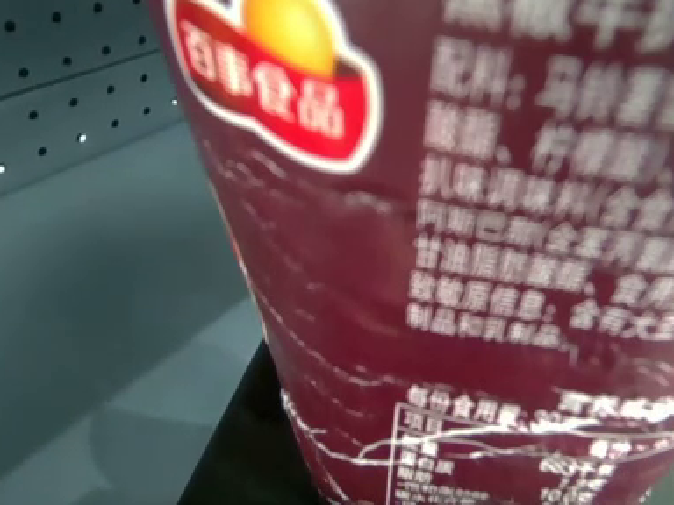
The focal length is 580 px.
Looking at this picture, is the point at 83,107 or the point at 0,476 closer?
the point at 0,476

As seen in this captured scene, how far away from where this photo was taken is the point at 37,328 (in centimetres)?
28.6

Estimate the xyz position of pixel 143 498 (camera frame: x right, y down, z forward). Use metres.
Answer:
(-0.075, 0.096, 0.226)

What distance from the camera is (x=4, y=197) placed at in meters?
0.35

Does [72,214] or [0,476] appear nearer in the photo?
[0,476]

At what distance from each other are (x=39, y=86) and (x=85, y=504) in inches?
9.20

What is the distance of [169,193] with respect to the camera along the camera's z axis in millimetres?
373

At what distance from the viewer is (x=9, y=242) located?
1.064 feet

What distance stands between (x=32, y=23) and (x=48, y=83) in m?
0.04

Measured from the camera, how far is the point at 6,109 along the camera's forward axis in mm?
330

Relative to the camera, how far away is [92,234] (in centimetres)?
33.8

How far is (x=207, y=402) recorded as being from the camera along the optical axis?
0.867 ft

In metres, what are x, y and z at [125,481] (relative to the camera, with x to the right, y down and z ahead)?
(-0.084, 0.091, 0.231)

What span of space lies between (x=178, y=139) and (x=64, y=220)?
0.344ft

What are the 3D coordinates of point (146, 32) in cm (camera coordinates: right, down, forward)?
(-11.7, -13.6, 37.3)

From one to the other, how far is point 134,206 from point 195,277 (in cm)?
7.2

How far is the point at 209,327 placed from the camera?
0.985 feet

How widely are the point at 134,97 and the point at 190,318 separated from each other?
0.555 feet

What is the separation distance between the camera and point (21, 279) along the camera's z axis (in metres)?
0.31

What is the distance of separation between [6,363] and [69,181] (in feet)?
0.45
